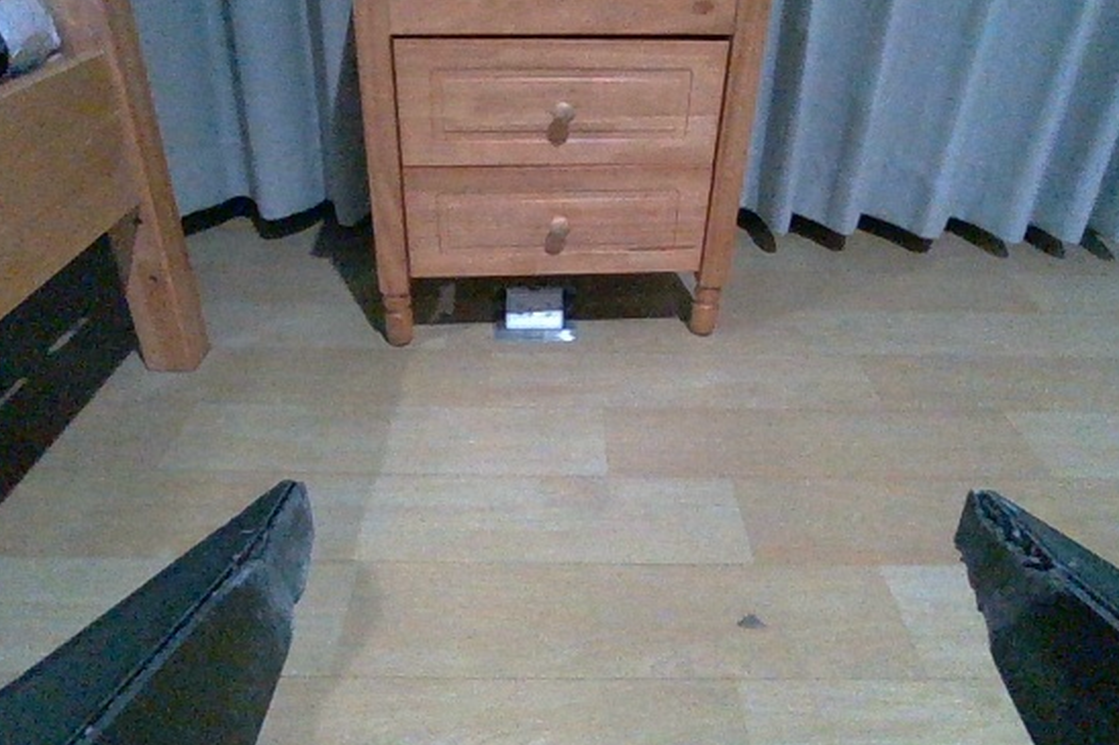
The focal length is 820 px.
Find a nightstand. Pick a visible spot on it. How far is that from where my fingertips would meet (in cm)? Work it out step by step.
Where the fingertips would meet: pixel (630, 518), depth ≈ 10.2 cm
Nightstand: pixel (562, 80), depth ≈ 89.8 cm
Ahead = object depth - fingertip depth = 89.8 - 10.2 = 79.6 cm
Right of the fingertips ≈ -0.5 cm
Down from the fingertips ≈ -31.5 cm
Total distance = √(ahead² + right² + down²) = √(79.6² + (-0.5)² + (-31.5)²) = 85.6 cm
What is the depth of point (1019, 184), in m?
1.284
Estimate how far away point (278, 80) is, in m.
1.151
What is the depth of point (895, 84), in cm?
119.3
